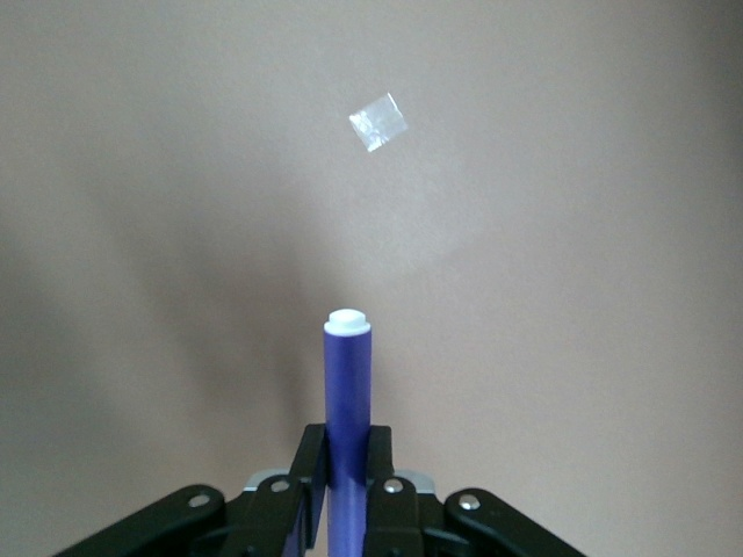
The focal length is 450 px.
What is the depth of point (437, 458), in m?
0.31
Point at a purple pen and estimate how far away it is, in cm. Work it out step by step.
Location: (347, 406)
Opposite edges: (326, 432), (368, 432)
Size in the image = 368 − 326 = 42 px
Real size ≈ 1.4 cm
Distance from the camera = focal length × real size ÷ size in the image = 450 × 1.4 ÷ 42 = 15.0 cm
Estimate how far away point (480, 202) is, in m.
0.28
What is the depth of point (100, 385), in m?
0.28
